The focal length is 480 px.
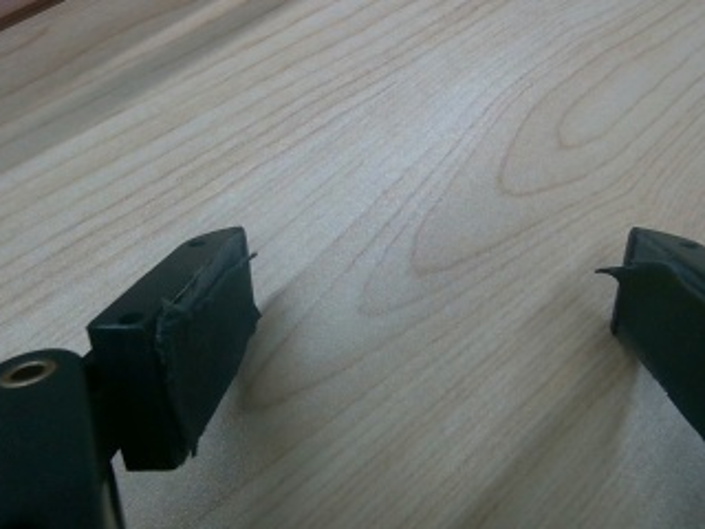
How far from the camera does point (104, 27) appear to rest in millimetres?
150

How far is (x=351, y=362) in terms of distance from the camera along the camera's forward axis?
0.329 feet

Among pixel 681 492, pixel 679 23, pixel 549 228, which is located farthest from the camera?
pixel 679 23

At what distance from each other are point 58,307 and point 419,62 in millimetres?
110

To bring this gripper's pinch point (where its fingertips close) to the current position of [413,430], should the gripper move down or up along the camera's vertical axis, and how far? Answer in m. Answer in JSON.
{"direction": "down", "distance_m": 0.031}

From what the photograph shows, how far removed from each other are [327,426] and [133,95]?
0.10m

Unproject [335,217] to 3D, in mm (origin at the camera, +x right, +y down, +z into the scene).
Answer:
(-4, -11, 116)

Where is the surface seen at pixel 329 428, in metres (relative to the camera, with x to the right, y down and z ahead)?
(-0.004, 0.032, 0.095)

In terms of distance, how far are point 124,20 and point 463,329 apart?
0.449 ft

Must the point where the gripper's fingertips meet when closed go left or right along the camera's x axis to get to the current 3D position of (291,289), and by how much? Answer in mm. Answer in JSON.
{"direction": "left", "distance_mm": 34}

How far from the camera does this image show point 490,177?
0.384 ft

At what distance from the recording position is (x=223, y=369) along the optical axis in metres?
0.08

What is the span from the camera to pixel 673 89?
12.5 centimetres

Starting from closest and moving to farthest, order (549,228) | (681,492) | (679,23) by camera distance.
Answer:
(681,492)
(549,228)
(679,23)

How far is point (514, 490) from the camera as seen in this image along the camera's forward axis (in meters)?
0.09

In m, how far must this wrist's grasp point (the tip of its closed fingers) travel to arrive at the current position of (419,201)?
0.02

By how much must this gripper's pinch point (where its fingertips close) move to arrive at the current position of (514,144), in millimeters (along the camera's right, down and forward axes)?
(21, -33, 10)

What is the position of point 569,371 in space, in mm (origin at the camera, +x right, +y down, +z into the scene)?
(45, 22, 95)

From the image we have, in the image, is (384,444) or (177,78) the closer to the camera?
(384,444)

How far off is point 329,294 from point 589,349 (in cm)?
5.7

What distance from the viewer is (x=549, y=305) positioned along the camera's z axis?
0.10 meters

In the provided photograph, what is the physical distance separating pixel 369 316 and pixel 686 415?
2.40 inches

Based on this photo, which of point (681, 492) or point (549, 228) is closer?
point (681, 492)

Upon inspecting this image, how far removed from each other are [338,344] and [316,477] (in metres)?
0.03

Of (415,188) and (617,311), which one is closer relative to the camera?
(617,311)

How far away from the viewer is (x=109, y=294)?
0.11 m

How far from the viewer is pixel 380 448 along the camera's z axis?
0.304 feet
